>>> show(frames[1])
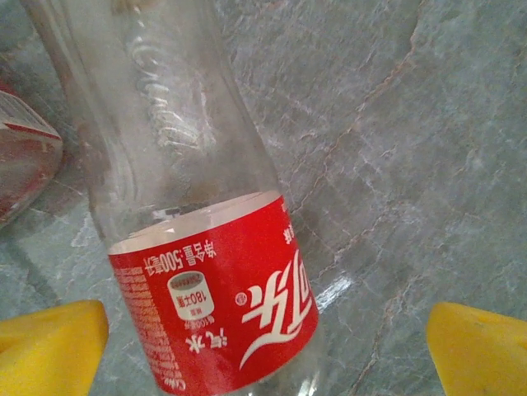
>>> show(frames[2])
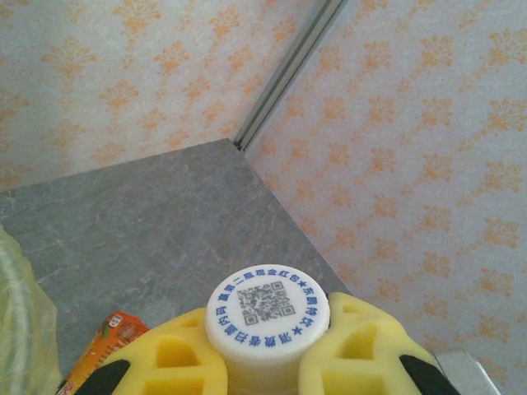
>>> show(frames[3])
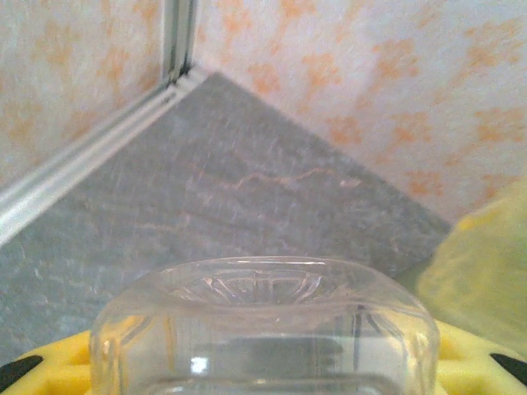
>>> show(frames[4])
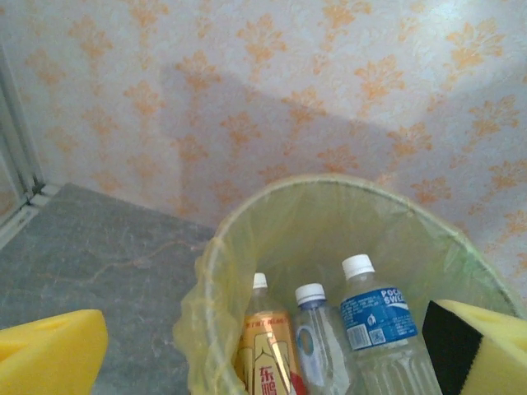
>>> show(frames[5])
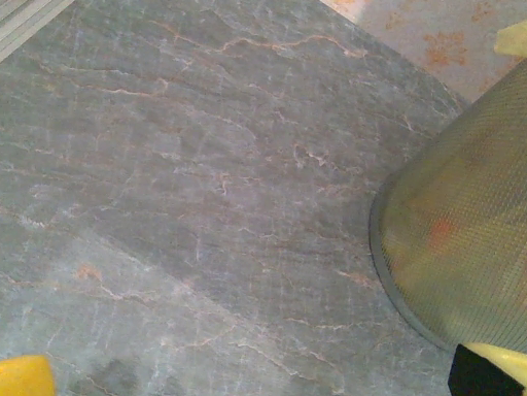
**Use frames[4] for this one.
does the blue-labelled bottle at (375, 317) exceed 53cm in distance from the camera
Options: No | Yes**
No

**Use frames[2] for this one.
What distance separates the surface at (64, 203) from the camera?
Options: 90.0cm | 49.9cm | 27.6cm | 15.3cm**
49.9cm

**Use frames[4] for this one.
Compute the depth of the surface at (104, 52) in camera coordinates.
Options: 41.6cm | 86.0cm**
41.6cm

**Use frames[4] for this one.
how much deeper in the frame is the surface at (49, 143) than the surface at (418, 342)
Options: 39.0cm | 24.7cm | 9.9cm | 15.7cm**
24.7cm

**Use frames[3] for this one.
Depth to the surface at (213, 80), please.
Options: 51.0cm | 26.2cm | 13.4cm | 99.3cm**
51.0cm

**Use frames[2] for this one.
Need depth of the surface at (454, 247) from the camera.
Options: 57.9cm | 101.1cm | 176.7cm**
57.9cm

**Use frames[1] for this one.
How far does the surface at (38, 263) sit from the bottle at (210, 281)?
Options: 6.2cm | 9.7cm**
9.7cm

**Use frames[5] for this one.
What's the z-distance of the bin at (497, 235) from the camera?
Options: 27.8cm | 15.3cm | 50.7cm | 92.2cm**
27.8cm

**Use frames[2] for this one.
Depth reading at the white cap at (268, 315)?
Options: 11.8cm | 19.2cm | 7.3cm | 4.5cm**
7.3cm

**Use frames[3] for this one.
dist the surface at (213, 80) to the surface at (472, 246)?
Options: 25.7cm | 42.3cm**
42.3cm

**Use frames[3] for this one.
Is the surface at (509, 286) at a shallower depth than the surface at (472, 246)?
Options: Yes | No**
Yes

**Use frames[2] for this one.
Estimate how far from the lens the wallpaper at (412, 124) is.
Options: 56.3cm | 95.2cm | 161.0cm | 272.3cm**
56.3cm

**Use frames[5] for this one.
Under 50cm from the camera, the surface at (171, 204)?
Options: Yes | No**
Yes

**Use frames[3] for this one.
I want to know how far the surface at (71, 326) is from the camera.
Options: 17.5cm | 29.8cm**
29.8cm

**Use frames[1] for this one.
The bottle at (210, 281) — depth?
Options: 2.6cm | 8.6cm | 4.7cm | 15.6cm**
8.6cm

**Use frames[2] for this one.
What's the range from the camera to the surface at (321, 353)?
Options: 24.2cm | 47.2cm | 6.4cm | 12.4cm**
6.4cm

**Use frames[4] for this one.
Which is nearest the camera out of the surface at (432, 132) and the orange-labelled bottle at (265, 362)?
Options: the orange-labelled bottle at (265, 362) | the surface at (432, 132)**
the orange-labelled bottle at (265, 362)

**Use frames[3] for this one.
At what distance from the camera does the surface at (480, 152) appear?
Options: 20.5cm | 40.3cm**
40.3cm

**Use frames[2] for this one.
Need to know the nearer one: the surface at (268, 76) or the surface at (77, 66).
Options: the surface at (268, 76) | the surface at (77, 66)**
the surface at (77, 66)

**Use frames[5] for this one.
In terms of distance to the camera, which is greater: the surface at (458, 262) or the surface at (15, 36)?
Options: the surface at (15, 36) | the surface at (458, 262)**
the surface at (15, 36)

